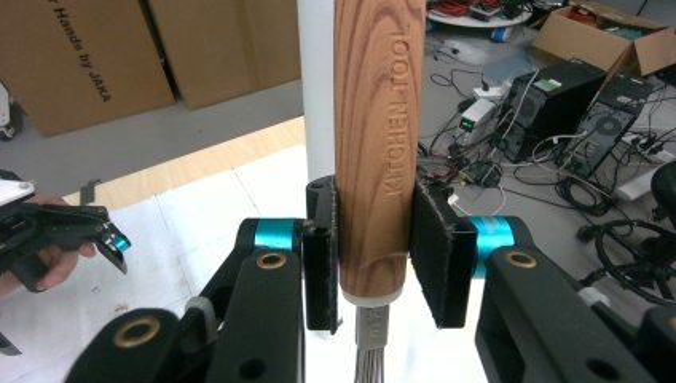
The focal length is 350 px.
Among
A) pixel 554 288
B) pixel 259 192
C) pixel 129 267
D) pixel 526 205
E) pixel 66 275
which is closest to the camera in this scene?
pixel 554 288

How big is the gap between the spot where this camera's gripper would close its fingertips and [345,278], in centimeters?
2.3

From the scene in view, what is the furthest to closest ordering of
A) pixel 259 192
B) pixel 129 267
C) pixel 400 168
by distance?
pixel 259 192 > pixel 129 267 > pixel 400 168

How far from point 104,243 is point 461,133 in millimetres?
1529

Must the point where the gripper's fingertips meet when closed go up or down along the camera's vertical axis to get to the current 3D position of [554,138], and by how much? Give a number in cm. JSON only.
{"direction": "up", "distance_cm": 22.3}

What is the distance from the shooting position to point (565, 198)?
1.41m

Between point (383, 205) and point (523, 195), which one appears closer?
point (383, 205)

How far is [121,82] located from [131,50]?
16.3 centimetres

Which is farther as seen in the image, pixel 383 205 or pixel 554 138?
pixel 554 138

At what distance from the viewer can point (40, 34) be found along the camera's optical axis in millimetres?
1366

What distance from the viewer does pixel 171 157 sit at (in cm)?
155.3

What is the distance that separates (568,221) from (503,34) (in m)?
1.63

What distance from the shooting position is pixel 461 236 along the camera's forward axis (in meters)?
0.07

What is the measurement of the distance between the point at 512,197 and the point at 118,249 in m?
1.44

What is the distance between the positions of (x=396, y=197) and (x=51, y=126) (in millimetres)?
2041

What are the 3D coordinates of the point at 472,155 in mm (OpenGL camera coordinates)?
(611, 160, -1564)

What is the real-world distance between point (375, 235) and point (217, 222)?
457 millimetres

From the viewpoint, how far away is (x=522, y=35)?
2.51 m

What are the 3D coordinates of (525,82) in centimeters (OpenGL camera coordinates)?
(75.1, 43.5, -137.9)

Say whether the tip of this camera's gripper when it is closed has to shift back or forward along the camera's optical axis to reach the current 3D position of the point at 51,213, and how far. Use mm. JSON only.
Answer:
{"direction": "forward", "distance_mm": 218}

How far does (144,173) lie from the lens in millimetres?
606

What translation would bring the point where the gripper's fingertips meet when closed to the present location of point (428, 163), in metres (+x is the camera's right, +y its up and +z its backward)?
(0.386, 0.126, -1.401)

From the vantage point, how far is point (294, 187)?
56.1 cm

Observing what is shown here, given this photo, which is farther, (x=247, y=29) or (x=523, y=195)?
(x=247, y=29)

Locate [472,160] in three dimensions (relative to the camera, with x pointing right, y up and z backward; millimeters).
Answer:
(602, 136, -1543)

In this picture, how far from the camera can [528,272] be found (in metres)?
0.07

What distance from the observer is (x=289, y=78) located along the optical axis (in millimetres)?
1984
